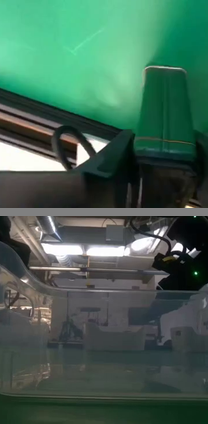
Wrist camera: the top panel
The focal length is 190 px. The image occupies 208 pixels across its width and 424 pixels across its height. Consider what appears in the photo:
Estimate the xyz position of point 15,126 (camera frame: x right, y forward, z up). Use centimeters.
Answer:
(-10.7, 25.0, -2.8)

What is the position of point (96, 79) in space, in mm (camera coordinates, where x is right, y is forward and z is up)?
(-6, 171, 21)

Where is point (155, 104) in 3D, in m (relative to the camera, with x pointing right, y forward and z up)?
(0.028, 0.098, 0.000)

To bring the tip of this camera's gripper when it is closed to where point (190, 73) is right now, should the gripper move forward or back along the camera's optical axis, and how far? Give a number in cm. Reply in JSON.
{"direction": "forward", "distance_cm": 3.0}

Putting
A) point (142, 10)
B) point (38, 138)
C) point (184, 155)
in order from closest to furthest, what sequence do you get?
1. point (184, 155)
2. point (142, 10)
3. point (38, 138)

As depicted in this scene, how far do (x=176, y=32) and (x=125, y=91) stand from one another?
66 mm

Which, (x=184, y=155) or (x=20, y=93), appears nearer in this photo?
(x=184, y=155)

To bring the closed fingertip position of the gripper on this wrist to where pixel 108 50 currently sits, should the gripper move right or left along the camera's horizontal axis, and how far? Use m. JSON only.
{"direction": "left", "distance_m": 0.026}

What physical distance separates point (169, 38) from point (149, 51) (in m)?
0.017

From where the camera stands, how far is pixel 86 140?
200 mm

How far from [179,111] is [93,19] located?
0.301 ft

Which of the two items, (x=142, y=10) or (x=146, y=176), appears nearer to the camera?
(x=146, y=176)

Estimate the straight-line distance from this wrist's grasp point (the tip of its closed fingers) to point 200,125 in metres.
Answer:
0.081

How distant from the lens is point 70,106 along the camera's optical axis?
20.3 centimetres

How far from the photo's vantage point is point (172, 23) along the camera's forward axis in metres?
0.120

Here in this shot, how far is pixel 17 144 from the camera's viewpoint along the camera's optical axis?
0.852 feet

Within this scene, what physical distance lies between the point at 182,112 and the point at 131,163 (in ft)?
0.119

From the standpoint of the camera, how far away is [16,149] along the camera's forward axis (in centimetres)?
27.0

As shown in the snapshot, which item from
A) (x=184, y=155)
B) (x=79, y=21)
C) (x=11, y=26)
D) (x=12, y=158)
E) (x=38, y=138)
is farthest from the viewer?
(x=12, y=158)

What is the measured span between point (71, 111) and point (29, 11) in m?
0.099

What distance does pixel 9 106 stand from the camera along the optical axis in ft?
0.717

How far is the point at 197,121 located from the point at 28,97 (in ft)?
0.575

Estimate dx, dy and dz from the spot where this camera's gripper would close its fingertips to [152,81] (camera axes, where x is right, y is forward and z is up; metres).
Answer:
(0.002, 0.011, 0.035)

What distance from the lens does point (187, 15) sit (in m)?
0.113

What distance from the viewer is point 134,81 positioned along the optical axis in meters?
0.158

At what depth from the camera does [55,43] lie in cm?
16.2

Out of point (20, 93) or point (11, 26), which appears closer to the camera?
point (11, 26)
